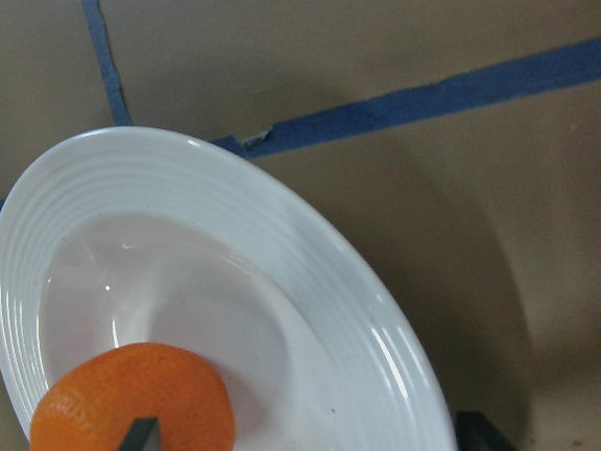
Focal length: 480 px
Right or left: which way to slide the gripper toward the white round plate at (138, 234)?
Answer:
left
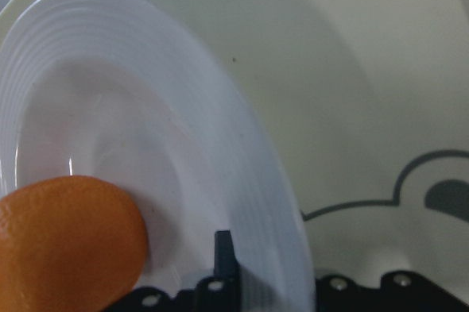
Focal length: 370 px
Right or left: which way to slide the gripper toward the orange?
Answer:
left
